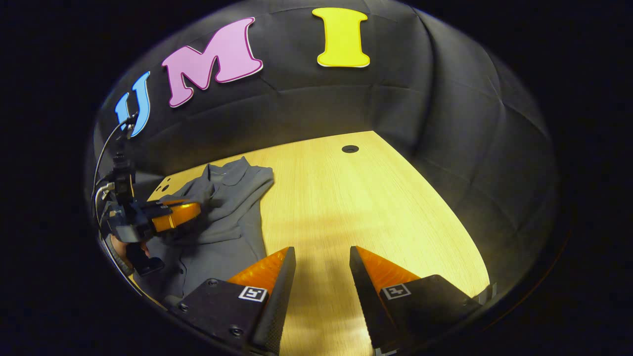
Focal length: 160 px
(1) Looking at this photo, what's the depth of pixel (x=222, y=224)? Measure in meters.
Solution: 0.282 m
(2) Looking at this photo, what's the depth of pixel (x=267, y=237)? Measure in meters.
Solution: 0.265 m
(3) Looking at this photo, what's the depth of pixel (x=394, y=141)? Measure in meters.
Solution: 0.580 m
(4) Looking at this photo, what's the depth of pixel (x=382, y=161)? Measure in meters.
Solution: 0.416 m
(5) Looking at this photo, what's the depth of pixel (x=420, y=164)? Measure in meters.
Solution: 0.541 m
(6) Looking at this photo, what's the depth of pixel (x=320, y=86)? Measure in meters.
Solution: 0.410 m
